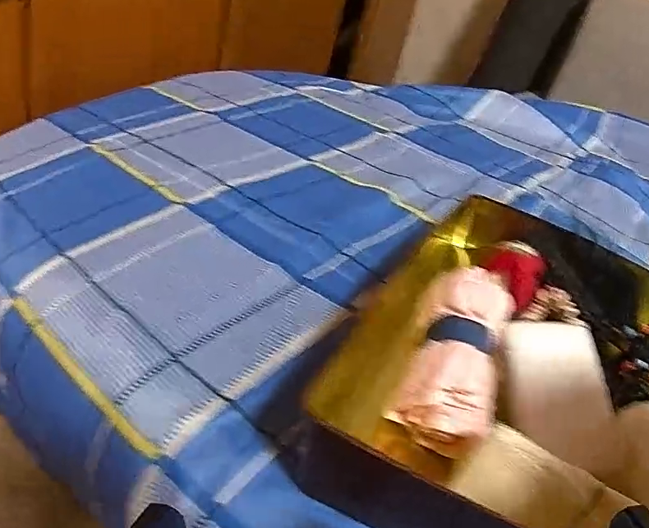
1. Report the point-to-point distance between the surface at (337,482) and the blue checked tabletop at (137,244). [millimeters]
235 millimeters
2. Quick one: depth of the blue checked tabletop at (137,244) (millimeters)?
351 millimeters
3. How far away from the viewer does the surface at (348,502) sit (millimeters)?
199 millimeters
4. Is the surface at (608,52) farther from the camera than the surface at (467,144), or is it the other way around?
the surface at (608,52)
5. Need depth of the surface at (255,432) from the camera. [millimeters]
236 millimeters
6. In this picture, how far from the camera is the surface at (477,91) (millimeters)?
777 millimeters
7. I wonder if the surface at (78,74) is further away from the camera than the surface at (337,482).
yep
